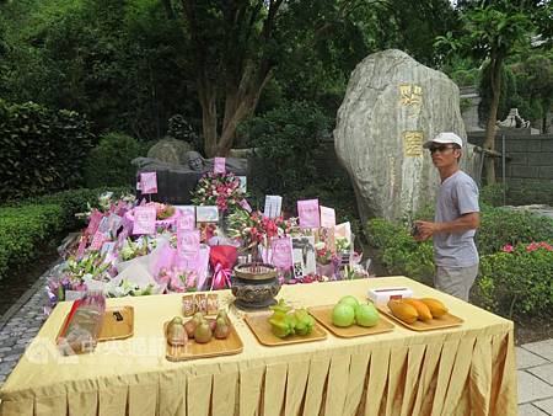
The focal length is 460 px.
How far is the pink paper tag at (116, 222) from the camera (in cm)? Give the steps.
Edge pixels: (115, 214), (115, 233)
Actual size ≈ 15.3 cm
Size in pixels = 233 − 214 = 19 px
Depth = focal length × actual size ÷ size in pixels = 460 × 15.3 ÷ 19 = 370.4 cm
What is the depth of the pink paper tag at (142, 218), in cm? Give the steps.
Edge pixels: (144, 206), (144, 234)
Actual size ≈ 21.0 cm
Size in pixels = 234 − 206 = 28 px
Depth = focal length × actual size ÷ size in pixels = 460 × 21.0 ÷ 28 = 345.0 cm
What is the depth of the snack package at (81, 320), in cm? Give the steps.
Edge pixels: (91, 292), (72, 355)
Actual size ≈ 26.2 cm
Size in pixels = √((91 − 72)² + (355 − 292)²) = 66 px
Depth = focal length × actual size ÷ size in pixels = 460 × 26.2 ÷ 66 = 182.6 cm
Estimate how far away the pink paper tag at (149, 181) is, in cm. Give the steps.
Edge pixels: (148, 172), (148, 194)
Actual size ≈ 19.8 cm
Size in pixels = 194 − 172 = 22 px
Depth = focal length × actual size ÷ size in pixels = 460 × 19.8 ÷ 22 = 414.0 cm
